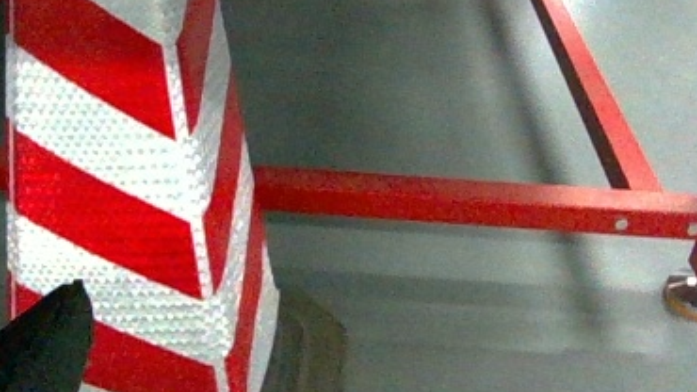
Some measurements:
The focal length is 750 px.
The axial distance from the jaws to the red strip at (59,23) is 372 millimetres.
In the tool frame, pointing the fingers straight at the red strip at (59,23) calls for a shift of 177 millimetres left and 109 millimetres down.
